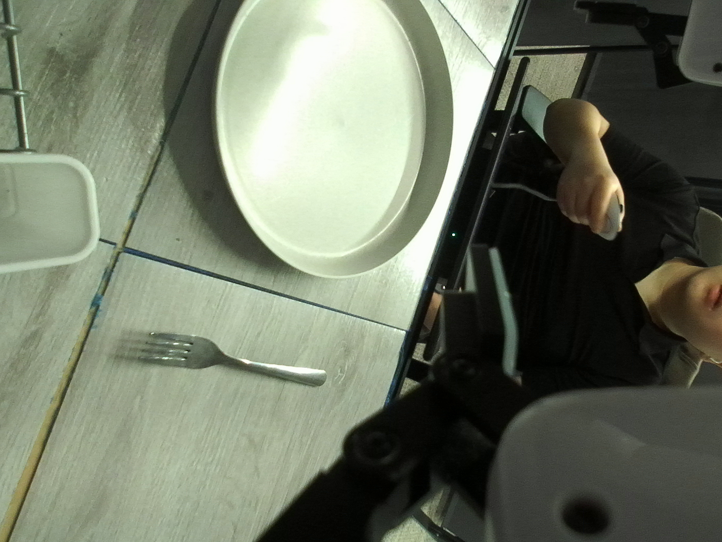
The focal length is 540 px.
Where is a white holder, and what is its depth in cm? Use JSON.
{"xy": [27, 216], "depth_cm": 29.3}
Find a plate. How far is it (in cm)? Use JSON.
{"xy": [323, 120], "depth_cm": 43.8}
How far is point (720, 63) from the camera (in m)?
0.35
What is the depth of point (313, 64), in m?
0.42
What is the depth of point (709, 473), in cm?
6.9
